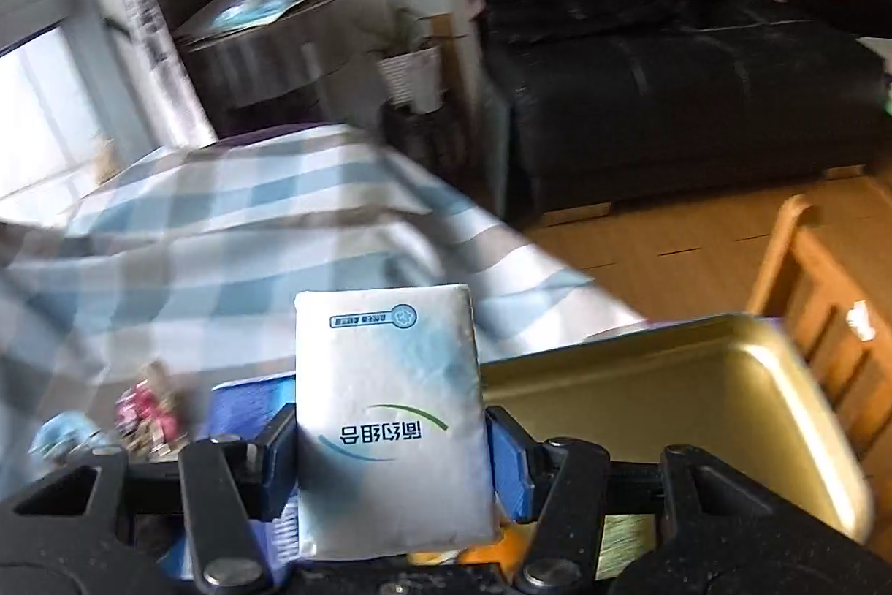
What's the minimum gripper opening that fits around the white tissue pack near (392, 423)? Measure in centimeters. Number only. 4.3
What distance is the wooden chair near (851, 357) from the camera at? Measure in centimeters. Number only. 27.1
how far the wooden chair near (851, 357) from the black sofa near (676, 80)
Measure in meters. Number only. 0.796
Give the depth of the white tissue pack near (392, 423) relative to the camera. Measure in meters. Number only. 0.120
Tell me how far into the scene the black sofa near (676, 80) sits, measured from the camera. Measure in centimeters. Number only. 89.4
